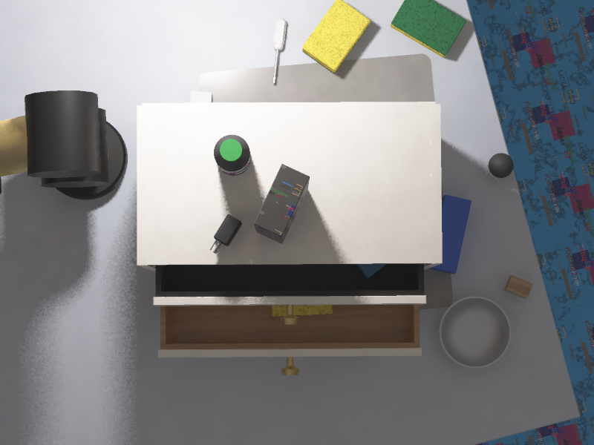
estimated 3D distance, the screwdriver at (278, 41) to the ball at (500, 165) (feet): 1.3
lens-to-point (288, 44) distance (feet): 8.2
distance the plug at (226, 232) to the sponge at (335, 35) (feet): 1.5
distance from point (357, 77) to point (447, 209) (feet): 0.9
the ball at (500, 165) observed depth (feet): 8.1
